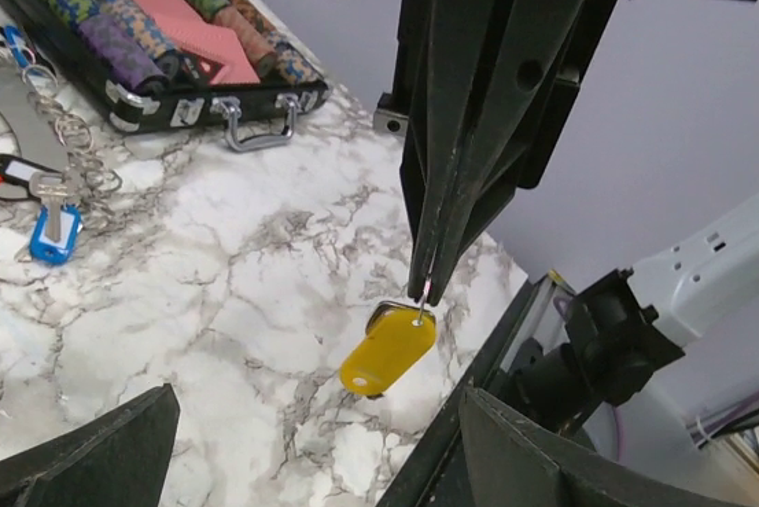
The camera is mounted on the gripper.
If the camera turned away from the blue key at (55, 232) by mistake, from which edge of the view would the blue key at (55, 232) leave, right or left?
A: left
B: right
A
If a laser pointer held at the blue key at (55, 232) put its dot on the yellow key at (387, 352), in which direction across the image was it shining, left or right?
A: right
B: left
A
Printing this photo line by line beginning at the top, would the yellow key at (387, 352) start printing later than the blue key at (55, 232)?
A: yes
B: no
A
